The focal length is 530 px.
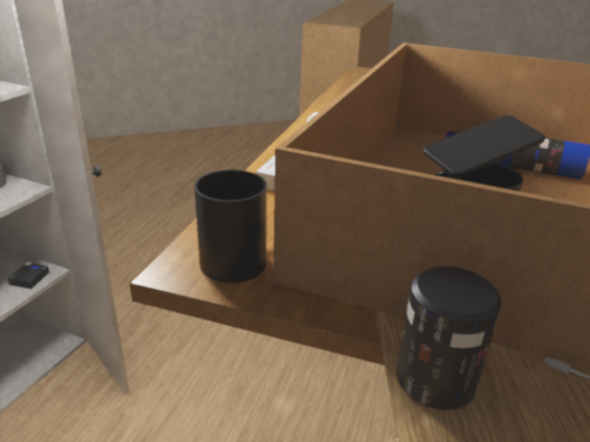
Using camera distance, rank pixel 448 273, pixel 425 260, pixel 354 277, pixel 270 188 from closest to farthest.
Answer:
1. pixel 448 273
2. pixel 425 260
3. pixel 354 277
4. pixel 270 188

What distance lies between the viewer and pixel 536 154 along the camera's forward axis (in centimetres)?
89.6

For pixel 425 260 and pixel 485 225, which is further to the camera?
pixel 425 260

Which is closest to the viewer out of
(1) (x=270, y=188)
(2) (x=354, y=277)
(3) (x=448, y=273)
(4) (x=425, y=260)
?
(3) (x=448, y=273)

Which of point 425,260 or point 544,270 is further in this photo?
point 425,260

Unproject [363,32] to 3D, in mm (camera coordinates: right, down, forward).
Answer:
(300, -824, 2332)

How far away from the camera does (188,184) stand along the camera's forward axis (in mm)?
2775

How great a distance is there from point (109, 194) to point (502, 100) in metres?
2.108

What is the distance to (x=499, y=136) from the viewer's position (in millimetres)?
707

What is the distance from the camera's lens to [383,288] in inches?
22.68

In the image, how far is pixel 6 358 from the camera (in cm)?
165.5

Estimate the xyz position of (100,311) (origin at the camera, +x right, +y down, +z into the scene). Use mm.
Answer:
(-546, 254, 1493)

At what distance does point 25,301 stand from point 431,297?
4.443 feet

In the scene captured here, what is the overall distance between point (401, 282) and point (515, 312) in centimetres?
11.5

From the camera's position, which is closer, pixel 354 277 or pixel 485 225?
pixel 485 225

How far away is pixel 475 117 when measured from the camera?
40.80 inches

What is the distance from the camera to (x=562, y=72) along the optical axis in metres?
0.943

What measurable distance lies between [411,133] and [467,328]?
0.708 m

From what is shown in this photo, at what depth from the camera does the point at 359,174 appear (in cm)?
52.5

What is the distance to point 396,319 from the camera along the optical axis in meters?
0.581

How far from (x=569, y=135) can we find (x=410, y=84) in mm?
308

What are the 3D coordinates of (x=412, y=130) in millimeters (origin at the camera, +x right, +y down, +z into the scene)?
(241, -186, 1094)

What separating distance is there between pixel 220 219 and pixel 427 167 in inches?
18.72
